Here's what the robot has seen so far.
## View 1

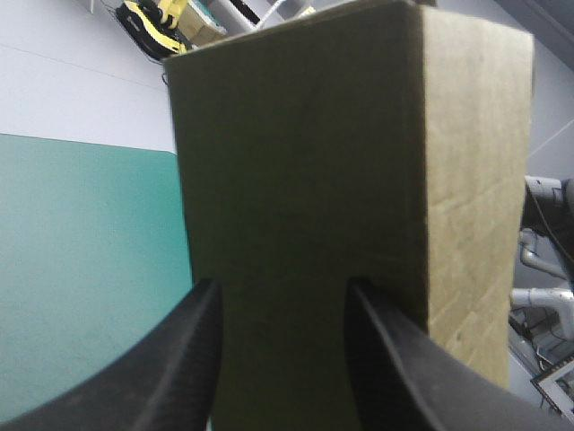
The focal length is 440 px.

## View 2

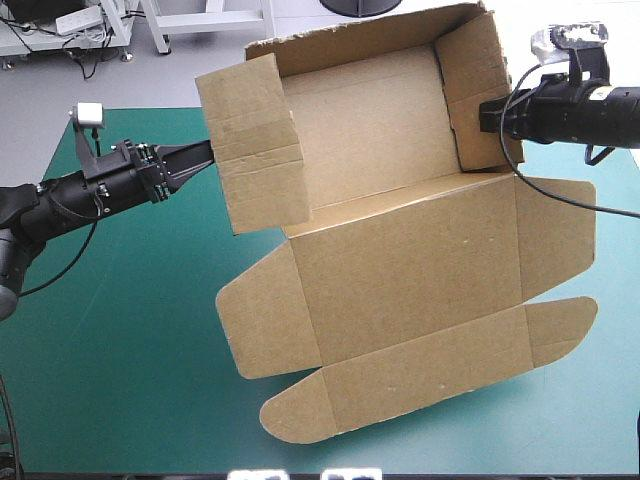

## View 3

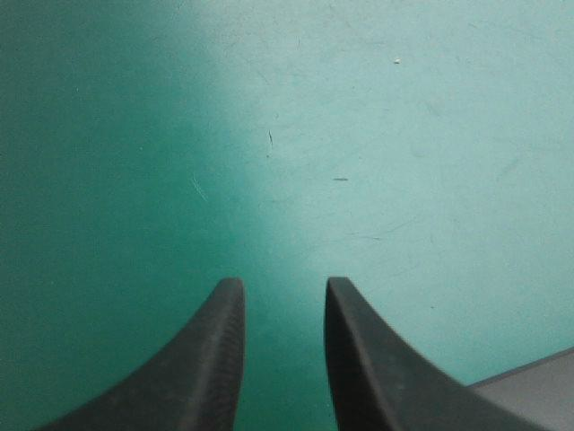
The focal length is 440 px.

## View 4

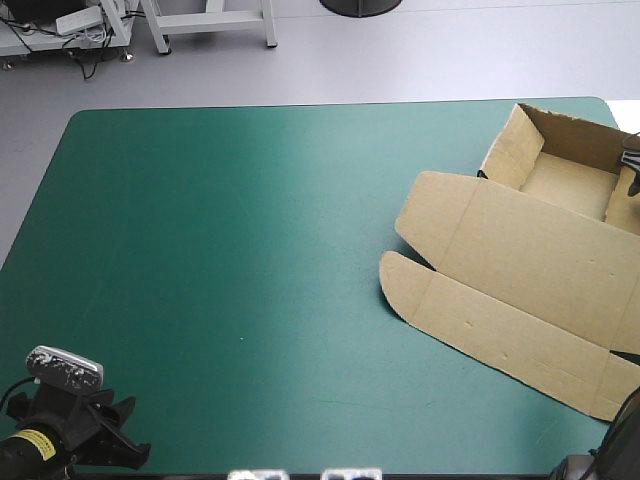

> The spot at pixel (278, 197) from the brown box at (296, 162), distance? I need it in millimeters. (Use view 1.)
distance from the spot at pixel (278, 197) to the brown box at (296, 162) is roughly 12 mm
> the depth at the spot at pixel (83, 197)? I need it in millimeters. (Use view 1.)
Along the camera's viewing axis, the spot at pixel (83, 197) is 634 mm out.
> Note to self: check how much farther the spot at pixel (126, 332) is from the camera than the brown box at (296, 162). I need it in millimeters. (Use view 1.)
The depth of the spot at pixel (126, 332) exceeds that of the brown box at (296, 162) by 396 mm.
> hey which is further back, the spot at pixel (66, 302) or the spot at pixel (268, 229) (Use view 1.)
Between the spot at pixel (268, 229) and the spot at pixel (66, 302), the one that lies farther from the camera is the spot at pixel (66, 302).
